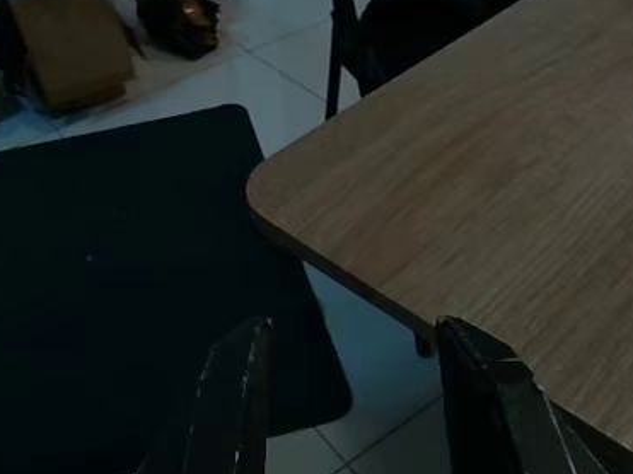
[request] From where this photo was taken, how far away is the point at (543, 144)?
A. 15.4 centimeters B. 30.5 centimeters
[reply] B
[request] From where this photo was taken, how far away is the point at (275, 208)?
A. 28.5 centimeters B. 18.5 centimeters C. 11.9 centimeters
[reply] A
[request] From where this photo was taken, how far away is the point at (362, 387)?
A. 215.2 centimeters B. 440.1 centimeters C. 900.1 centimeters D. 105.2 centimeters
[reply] D
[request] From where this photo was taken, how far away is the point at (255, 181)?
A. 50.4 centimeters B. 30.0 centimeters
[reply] B
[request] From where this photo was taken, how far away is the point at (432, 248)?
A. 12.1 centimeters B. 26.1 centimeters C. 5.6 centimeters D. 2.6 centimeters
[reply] B
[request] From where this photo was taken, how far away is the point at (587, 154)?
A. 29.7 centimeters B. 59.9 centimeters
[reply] A
